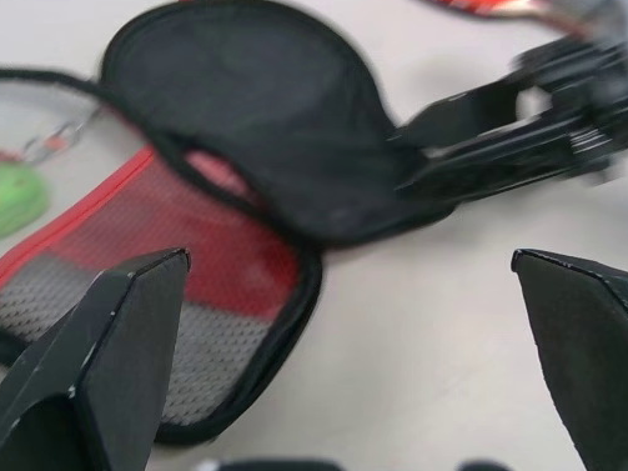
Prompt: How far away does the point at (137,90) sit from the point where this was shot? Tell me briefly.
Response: About 30.6 cm.

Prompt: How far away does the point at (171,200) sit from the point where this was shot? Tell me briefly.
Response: About 24.2 cm.

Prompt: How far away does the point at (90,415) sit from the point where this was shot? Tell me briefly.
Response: About 6.1 cm.

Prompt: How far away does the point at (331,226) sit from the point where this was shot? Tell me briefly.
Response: About 23.7 cm.

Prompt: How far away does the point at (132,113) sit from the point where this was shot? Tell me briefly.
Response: About 27.1 cm.

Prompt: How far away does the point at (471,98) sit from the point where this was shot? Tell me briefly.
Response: About 27.5 cm.

